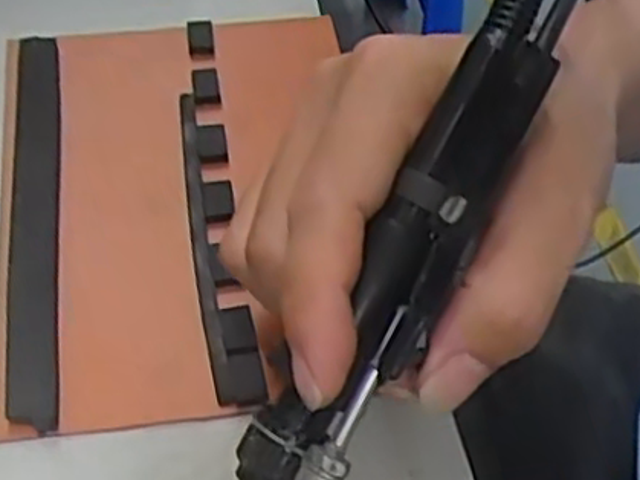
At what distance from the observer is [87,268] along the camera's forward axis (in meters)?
0.315

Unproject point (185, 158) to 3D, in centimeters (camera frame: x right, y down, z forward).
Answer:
(-4.8, -2.9, 34.1)

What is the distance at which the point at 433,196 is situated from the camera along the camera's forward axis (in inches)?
8.94

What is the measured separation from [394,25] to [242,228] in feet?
4.104

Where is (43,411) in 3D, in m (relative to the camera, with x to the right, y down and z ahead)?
(-0.082, 0.051, 0.282)

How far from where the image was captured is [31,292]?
0.988 feet

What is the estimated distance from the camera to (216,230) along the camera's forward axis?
330mm

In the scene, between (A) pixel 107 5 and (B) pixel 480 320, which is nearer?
(B) pixel 480 320

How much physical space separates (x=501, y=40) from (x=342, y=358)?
0.279 feet

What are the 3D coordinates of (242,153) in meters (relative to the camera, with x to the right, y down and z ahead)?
(-0.028, -0.031, 0.347)

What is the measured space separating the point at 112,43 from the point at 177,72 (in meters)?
0.037

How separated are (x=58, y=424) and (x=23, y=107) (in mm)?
124

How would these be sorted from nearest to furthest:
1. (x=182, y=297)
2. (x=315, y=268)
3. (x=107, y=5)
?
(x=315, y=268) → (x=182, y=297) → (x=107, y=5)

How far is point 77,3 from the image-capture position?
0.443 meters

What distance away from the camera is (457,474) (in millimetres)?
284

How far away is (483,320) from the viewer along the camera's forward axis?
22.9 cm

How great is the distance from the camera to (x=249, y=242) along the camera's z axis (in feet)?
0.822

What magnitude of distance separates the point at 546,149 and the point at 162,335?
0.433 ft

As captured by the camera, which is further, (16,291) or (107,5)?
(107,5)

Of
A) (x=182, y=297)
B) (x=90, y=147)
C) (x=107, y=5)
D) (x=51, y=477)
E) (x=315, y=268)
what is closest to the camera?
(x=315, y=268)

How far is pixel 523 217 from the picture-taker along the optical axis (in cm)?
23.9

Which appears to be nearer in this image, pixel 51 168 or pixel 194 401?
pixel 194 401

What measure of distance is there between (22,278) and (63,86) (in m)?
0.091
